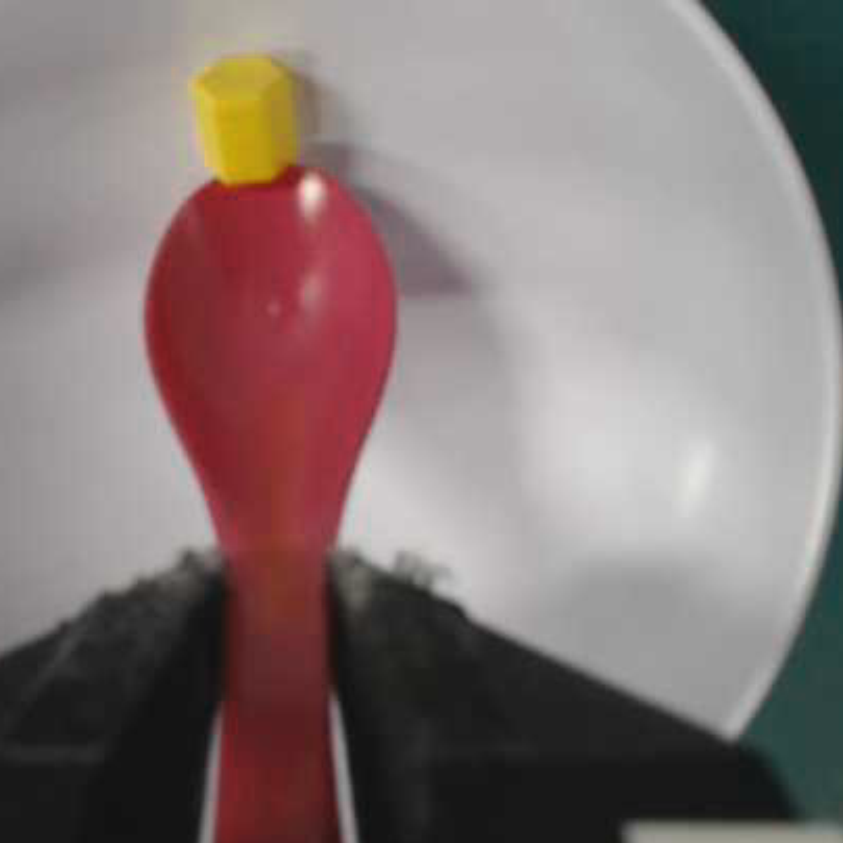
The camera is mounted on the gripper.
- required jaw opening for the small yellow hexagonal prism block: 15 mm
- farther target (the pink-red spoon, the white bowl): the white bowl
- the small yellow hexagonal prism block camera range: 189 mm
